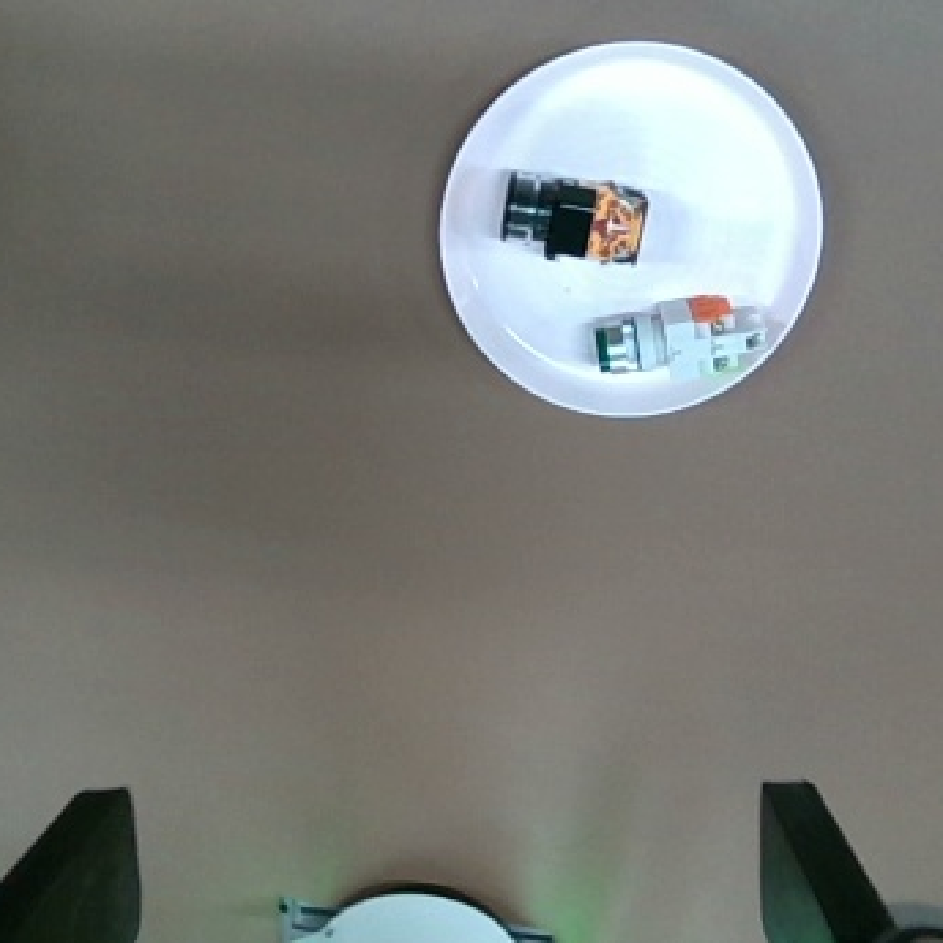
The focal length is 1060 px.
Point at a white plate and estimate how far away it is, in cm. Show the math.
Pixel: (654, 116)
Edges: (441, 230), (821, 230)
Span in the image = 821 - 441 = 380 px
Actual span ≈ 18.5 cm
Distance = focal length * actual span / span in the image = 1060 * 18.5 / 380 = 51.6 cm
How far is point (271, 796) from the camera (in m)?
0.68
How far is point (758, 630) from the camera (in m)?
0.62
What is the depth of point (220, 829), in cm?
69.6
